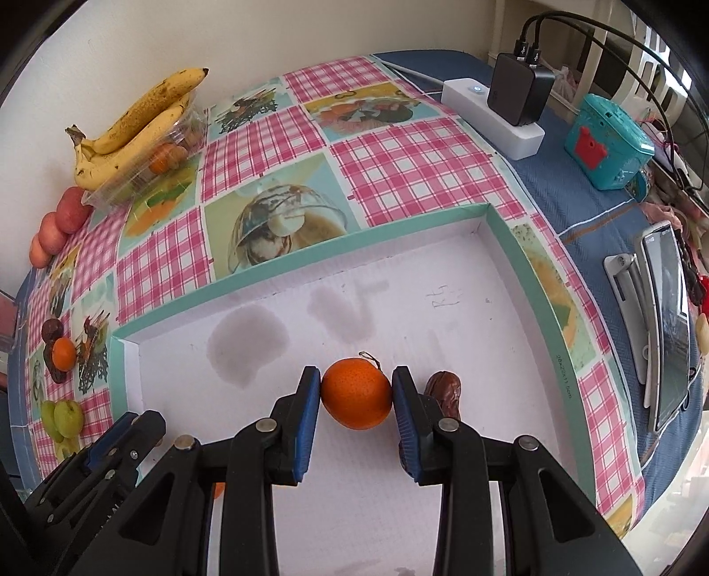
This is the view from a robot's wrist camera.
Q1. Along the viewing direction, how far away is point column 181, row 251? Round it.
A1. 20 centimetres

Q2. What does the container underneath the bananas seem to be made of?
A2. Clear plastic

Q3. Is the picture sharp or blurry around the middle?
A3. Fairly sharp

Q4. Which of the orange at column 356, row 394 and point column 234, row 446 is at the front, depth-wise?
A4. point column 234, row 446

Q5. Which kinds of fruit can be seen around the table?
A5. Bananas, oranges, dates, and red and green apple-like fruits

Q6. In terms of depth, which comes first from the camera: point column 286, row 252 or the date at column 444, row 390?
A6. the date at column 444, row 390

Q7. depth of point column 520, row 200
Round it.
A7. 18 centimetres

